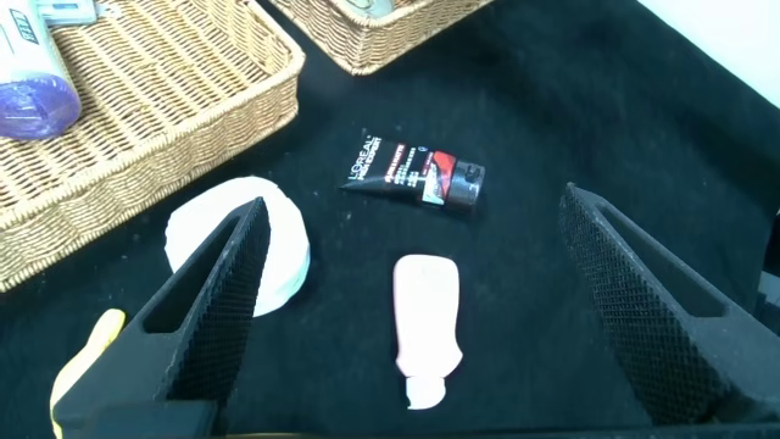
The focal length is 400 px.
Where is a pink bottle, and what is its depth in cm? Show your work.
Location: (425, 320)
Opposite edges: (425, 255), (430, 408)
Span in the image = sqrt((430 - 425)^2 + (408 - 255)^2) = 153 px
Actual span: about 11.3 cm
Depth = focal length * actual span / span in the image = 400 * 11.3 / 153 = 29.5 cm
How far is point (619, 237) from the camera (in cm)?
9.5
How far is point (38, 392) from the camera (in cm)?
24.9
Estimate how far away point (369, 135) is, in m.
0.402
